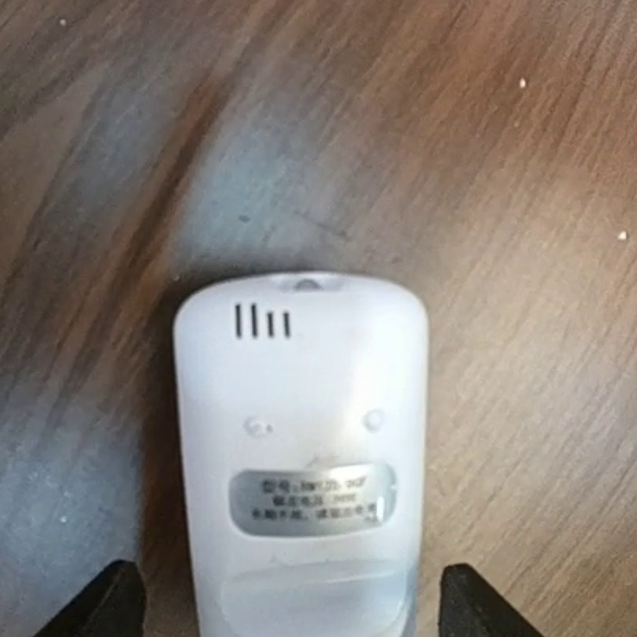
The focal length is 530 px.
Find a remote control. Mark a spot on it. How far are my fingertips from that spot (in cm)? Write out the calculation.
Where the fingertips would meet: at (290, 592), depth ≈ 9.3 cm
Remote control: at (300, 443), depth ≈ 8.1 cm
Ahead = object depth − fingertip depth = 8.1 − 9.3 = -1.2 cm
Right of the fingertips ≈ 0.1 cm
Down from the fingertips ≈ -3.3 cm
Total distance = √(ahead² + right² + down²) = √((-1.2)² + 0.1² + (-3.3)²) = 3.5 cm
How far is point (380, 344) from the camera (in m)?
0.08
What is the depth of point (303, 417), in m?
0.08
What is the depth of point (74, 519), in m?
0.10
